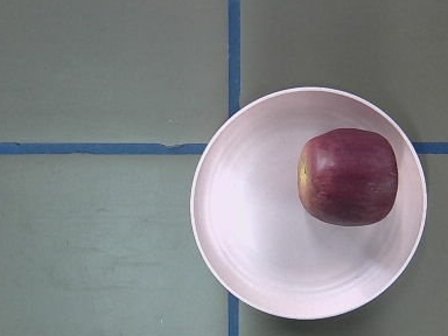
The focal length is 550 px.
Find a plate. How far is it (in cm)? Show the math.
Location: (289, 264)
Edges: (190, 203), (426, 203)
Size in the image = 426 - 190 = 236 px
Actual size ≈ 19.6 cm
Distance from the camera = focal length · actual size / size in the image = 550 · 19.6 / 236 = 45.7 cm
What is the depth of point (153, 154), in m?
0.475
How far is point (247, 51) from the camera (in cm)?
45.5
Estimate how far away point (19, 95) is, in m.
0.466
